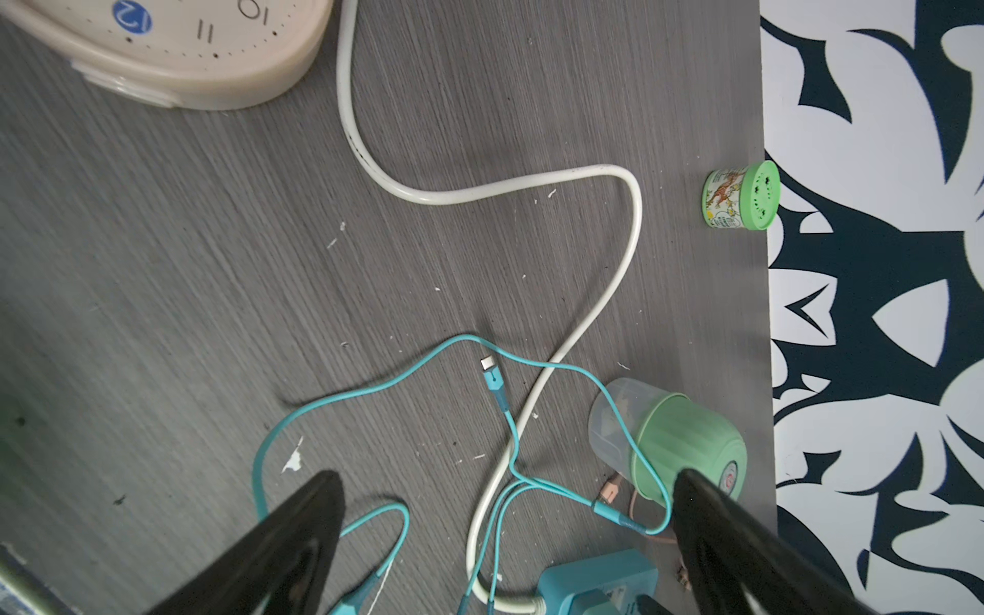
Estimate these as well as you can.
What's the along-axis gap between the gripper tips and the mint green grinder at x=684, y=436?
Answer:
around 4.9 in
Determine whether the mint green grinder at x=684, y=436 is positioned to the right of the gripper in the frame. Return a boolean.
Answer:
true
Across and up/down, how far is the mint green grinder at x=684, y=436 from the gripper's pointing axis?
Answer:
right 5.4 in; down 4.6 in
